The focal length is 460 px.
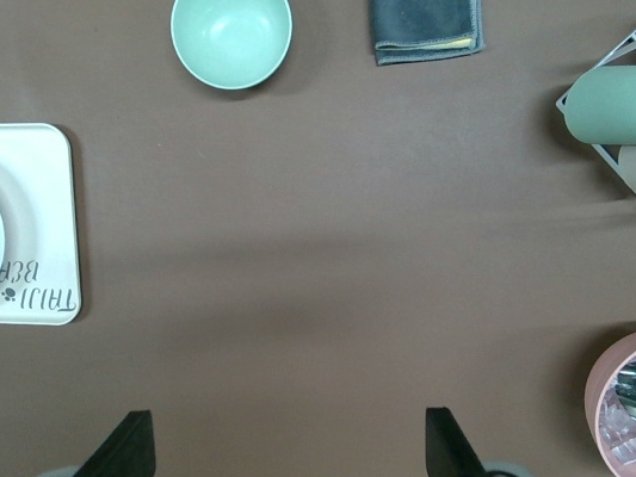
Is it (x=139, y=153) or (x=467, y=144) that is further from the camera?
(x=139, y=153)

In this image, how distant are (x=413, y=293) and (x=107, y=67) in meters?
0.477

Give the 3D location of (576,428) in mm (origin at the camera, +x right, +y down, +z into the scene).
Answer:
(329, 242, 575)

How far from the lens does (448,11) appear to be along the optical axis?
0.524 metres

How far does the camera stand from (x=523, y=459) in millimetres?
586

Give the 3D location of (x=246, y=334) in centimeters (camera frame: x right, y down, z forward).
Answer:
(-9.4, 12.6, 60.4)

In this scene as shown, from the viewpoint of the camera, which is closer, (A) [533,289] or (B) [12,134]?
(A) [533,289]

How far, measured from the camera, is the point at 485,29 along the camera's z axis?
53.2cm

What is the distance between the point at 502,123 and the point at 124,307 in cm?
53.3

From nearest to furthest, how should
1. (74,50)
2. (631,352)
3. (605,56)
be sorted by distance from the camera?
(631,352)
(605,56)
(74,50)

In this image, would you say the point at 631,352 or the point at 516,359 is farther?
the point at 516,359

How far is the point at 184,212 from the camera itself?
59.3 cm

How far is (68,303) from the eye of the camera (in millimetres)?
620

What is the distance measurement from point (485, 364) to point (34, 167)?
0.634 m

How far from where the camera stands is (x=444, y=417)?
0.136 metres

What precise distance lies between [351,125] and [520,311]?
1.016 ft

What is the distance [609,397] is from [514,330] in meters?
0.122

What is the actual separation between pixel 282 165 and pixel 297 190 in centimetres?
3.6

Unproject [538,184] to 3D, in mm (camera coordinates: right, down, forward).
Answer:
(263, -65, 547)

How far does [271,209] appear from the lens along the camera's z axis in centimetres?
58.2

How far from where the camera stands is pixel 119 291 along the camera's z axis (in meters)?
0.615

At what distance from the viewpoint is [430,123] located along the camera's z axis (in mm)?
551

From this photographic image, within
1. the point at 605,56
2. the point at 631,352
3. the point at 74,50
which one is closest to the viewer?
the point at 631,352
